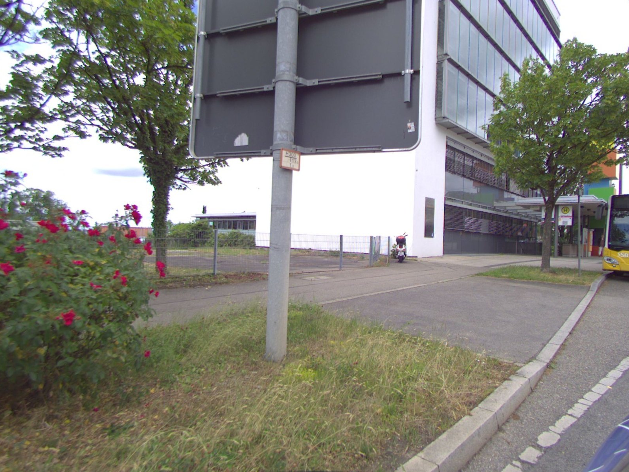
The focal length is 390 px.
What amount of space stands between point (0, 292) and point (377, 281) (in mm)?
9022

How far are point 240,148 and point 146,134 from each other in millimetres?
5785

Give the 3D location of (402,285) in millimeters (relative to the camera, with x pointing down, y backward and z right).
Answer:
(1212, -9865, 2229)

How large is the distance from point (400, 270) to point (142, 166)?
841cm

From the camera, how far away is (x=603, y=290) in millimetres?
10783

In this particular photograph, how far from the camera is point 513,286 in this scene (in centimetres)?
1031

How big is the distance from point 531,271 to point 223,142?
41.3 feet

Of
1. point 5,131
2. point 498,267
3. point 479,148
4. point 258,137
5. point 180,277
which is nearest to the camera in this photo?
point 258,137

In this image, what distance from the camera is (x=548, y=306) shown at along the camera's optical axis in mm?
7908

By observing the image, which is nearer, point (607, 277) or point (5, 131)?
point (5, 131)

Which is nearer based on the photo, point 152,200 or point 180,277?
point 180,277

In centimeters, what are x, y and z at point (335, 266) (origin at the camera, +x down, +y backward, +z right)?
(110, -1477, 78)

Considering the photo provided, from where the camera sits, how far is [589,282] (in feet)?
37.8

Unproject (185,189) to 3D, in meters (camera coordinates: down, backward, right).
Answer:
(-1.31, -11.42, -3.77)

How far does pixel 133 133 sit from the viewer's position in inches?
376

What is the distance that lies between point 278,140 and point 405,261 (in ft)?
42.9

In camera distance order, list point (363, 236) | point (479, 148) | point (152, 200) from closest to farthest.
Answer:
point (152, 200)
point (363, 236)
point (479, 148)

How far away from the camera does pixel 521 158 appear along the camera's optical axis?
41.5 feet

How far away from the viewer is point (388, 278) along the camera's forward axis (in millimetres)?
11021

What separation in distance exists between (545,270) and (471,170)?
11.4 metres

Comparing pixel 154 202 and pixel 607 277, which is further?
pixel 607 277

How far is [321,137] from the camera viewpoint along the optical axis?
423cm

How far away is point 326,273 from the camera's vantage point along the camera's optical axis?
1167 cm
